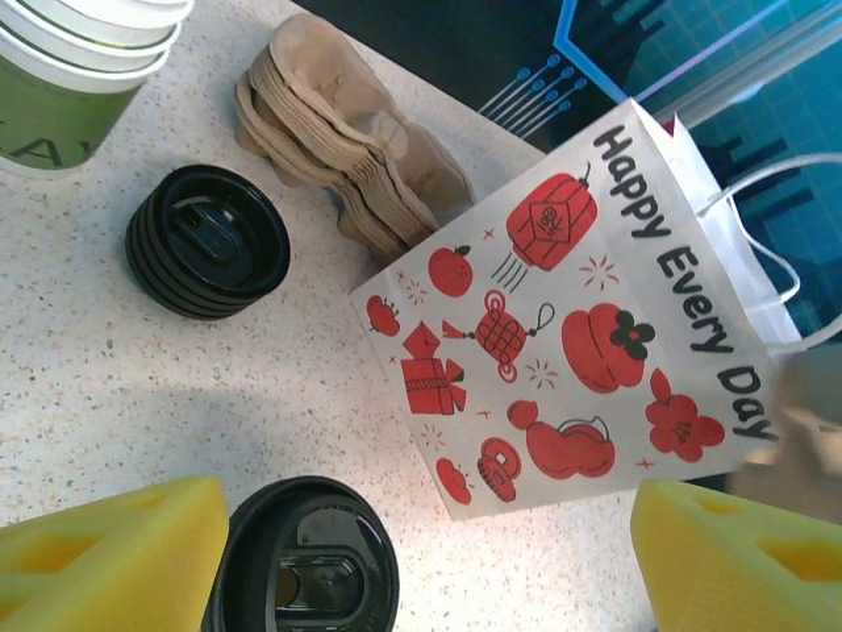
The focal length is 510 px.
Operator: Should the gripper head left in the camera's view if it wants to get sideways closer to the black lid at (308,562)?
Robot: yes
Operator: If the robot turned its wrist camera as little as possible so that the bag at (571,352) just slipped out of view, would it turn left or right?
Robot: left
